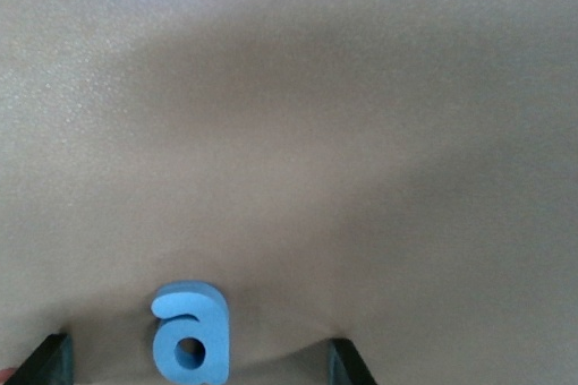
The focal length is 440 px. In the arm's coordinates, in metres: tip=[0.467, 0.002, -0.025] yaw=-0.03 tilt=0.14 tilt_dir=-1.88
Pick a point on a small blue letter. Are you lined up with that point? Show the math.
Small blue letter: pixel (192, 344)
Going straight down, the gripper lands at: (201, 359)
Offset right in the picture: about -0.001 m
Offset up in the picture: about 0.017 m
Picture right, in the arm's axes = (cos(yaw), sin(yaw)) = (cos(-0.03), sin(-0.03)) = (1.000, -0.030)
Picture up, in the arm's axes = (-sin(yaw), cos(yaw)) = (0.030, 1.000)
Move = offset right * picture right + offset up * picture up = -0.001 * (1.000, -0.030) + 0.017 * (0.030, 1.000) = (0.000, 0.017) m
New position = tip + move = (0.467, 0.002) + (0.000, 0.017) = (0.467, 0.019) m
Length of the move = sqrt(0.000^2 + 0.017^2) = 0.017 m
Lined up (within 0.02 m)? 0.017 < 0.02, so yes
